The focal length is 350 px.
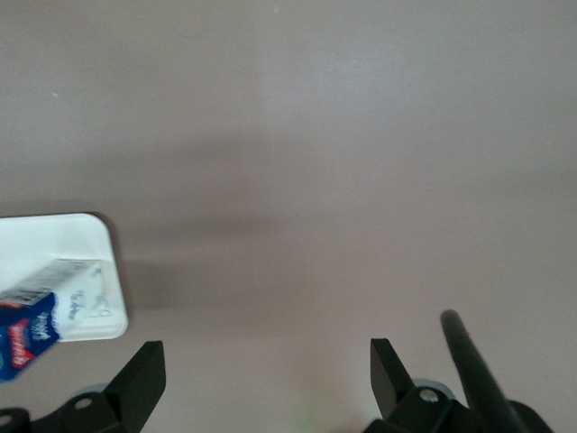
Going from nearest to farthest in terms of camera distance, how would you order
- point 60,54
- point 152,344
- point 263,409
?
point 152,344 < point 60,54 < point 263,409

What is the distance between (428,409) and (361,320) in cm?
52.7

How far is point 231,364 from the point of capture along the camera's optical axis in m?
0.624

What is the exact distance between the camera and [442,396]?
10.2 cm

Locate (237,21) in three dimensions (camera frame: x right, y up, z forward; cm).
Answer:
(-7.1, 26.3, 46.4)

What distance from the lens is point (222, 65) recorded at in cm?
47.9

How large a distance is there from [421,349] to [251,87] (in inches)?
20.78

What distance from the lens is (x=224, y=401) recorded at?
2.127 ft

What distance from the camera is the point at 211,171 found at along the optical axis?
0.522 m

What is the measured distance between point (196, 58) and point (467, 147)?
0.412 m

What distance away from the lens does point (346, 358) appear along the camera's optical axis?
62.5 cm

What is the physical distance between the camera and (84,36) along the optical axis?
46.4 centimetres

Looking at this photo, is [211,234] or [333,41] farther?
[211,234]

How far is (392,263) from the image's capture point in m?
0.572

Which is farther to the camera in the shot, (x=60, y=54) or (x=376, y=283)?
(x=376, y=283)

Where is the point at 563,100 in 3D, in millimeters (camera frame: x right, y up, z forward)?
(396, 171, 503)

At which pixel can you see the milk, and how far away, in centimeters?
(36, 325), 42.0 centimeters

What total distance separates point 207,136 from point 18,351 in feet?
1.144

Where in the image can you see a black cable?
(473, 370)
